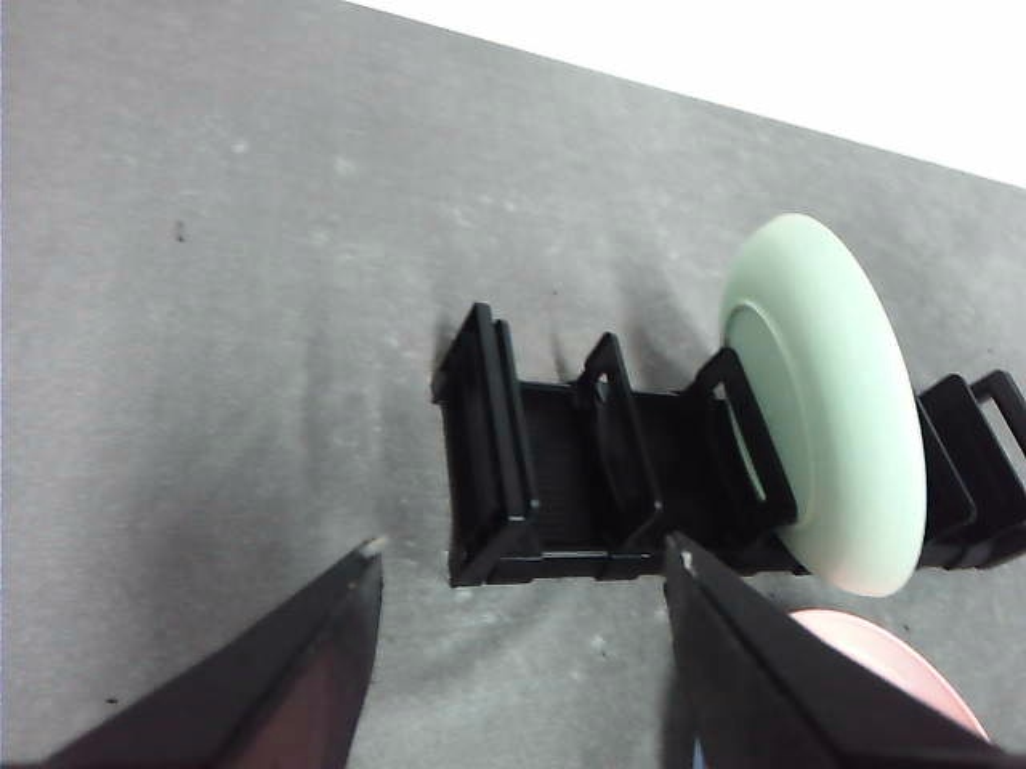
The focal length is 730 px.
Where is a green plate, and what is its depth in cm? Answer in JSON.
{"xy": [826, 401], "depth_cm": 30.6}
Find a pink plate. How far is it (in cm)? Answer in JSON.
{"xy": [876, 648], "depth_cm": 41.0}
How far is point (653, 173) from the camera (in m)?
0.64
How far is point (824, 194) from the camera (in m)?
0.74
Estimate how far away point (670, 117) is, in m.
0.71
